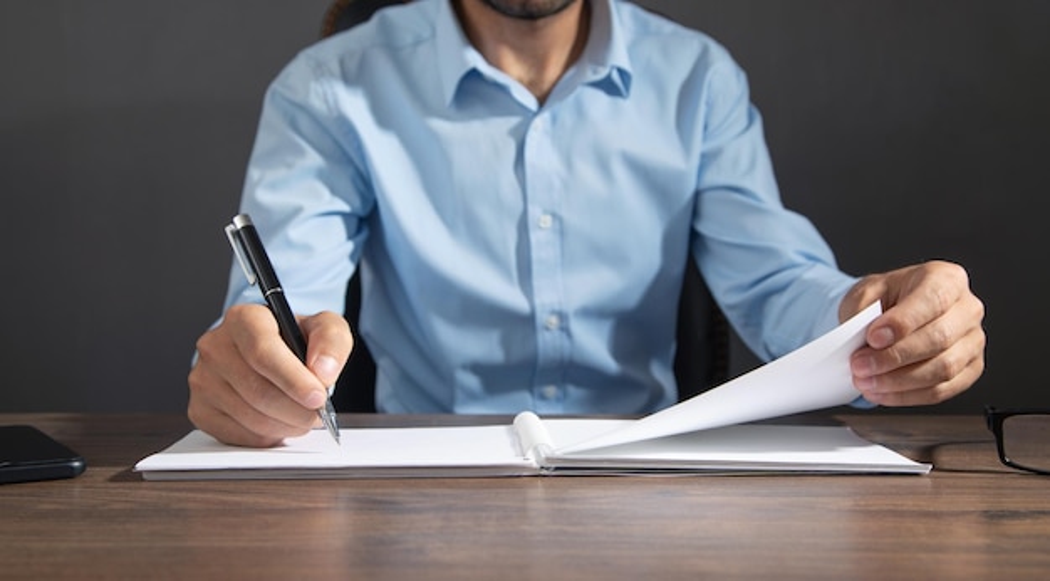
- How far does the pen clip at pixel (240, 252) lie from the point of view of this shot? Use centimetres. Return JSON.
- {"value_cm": 108.2}
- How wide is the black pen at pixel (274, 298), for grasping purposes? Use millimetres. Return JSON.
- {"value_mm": 10}
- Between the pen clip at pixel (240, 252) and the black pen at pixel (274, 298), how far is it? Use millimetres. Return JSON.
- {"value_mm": 36}
